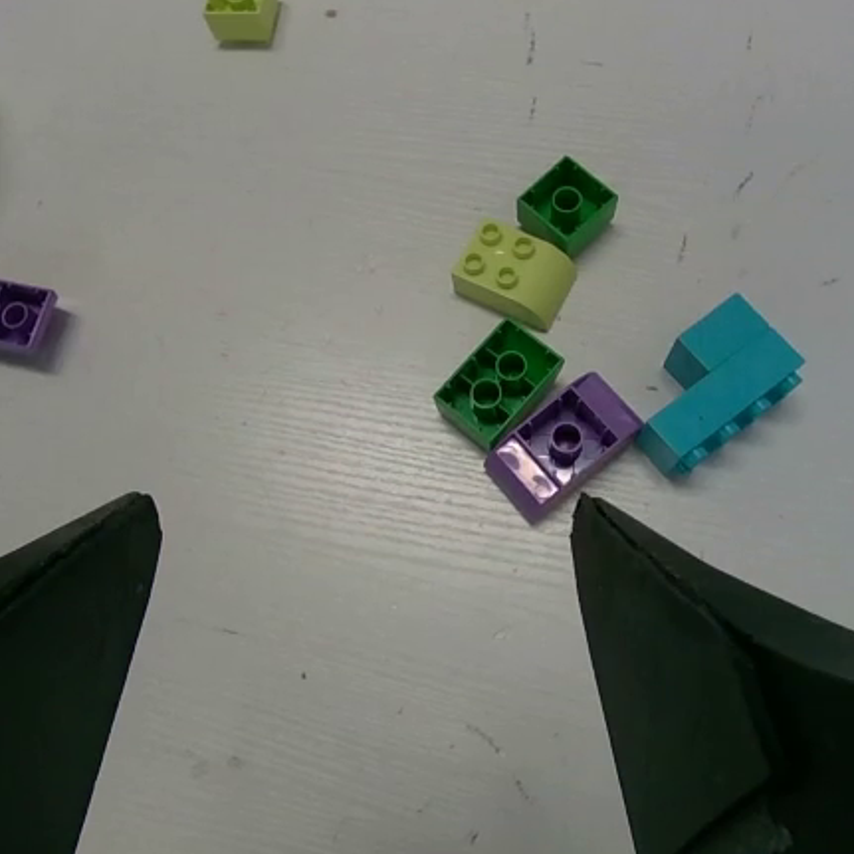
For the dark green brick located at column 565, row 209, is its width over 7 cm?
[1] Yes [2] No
[2] No
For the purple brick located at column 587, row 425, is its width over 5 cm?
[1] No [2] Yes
[1] No
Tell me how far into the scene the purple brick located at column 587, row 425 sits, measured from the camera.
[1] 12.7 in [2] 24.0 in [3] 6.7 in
[1] 12.7 in
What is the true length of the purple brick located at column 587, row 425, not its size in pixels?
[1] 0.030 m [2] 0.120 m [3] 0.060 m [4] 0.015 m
[3] 0.060 m
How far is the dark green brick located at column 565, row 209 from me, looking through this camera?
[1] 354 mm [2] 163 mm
[1] 354 mm
